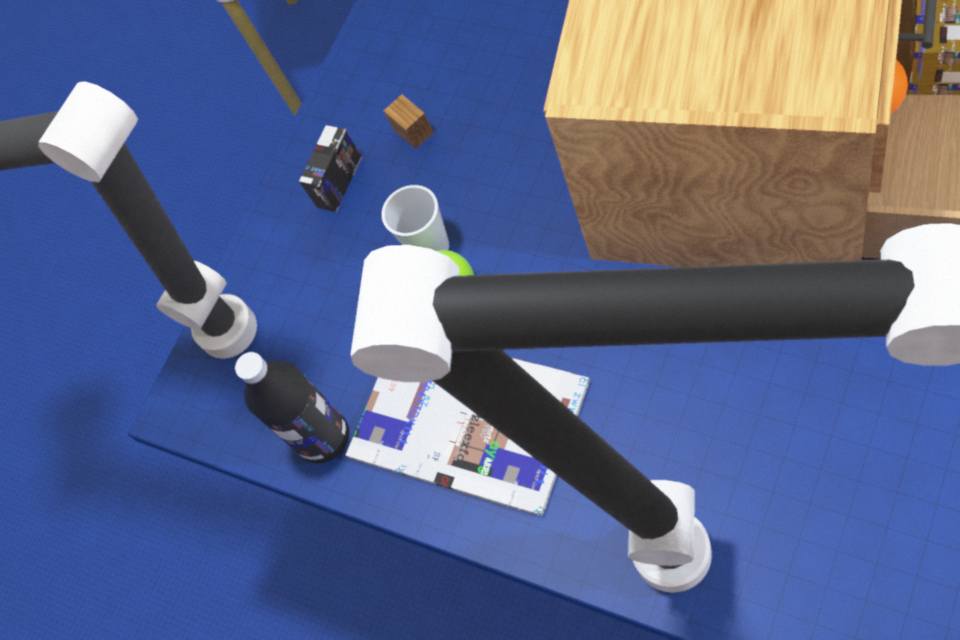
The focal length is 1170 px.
From the viewpoint of this photo, the surface at (597,74) is 1.18 metres away.
Given the box @ (330,168) and the bottle @ (293,408), the farther one from the lens is the box.
The estimated depth of the cup @ (413,216) from the camera is 1.48 metres.
Ranking the surface at (430,311) and the block @ (408,121) by depth, the farther comes out as the block @ (408,121).
